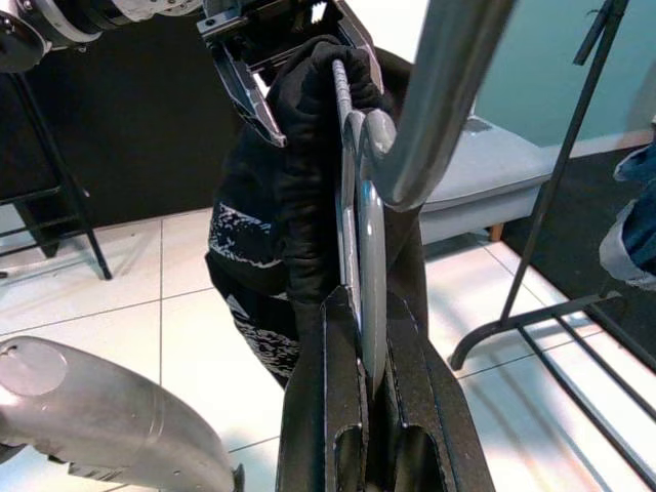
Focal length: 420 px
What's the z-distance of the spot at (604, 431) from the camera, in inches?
32.5
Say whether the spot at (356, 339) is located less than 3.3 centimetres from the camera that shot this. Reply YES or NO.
NO
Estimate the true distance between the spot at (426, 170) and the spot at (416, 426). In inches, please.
1.5
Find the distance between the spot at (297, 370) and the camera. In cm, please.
7.4
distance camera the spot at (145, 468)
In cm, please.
40.0
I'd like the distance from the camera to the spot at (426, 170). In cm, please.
6.4
